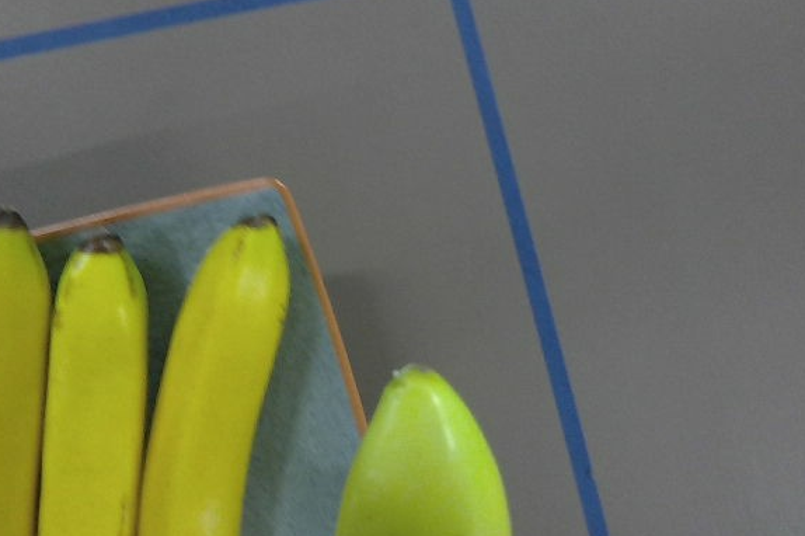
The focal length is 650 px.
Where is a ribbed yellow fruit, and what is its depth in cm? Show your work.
Position in the image: (93, 437)
Edges: (45, 414), (144, 420)
Size in pixels = √((144 − 45)² + (420 − 414)²) = 99 px
Physical size ≈ 3.5 cm
Depth = focal length × physical size / size in pixels = 650 × 3.5 / 99 = 23.0 cm
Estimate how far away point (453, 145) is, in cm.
34.3
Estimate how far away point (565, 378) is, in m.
0.339
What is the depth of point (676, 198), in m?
0.351
